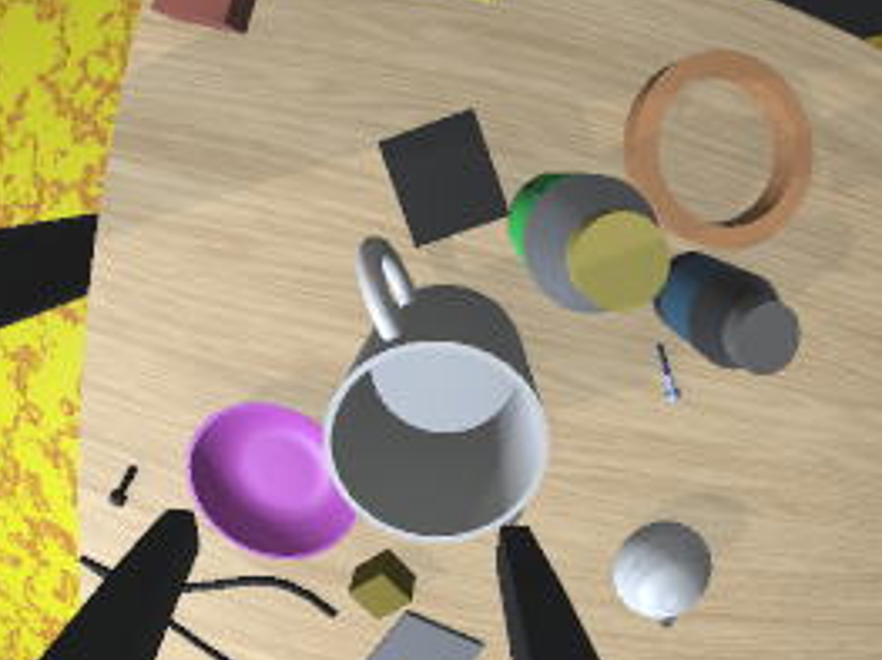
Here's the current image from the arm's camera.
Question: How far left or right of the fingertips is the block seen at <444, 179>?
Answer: Approximately 2.6 cm right.

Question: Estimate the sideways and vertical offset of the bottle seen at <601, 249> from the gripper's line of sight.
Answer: Jog 6.8 cm right and 3.7 cm up.

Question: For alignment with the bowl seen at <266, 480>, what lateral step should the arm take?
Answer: Maybe 7.0 cm left.

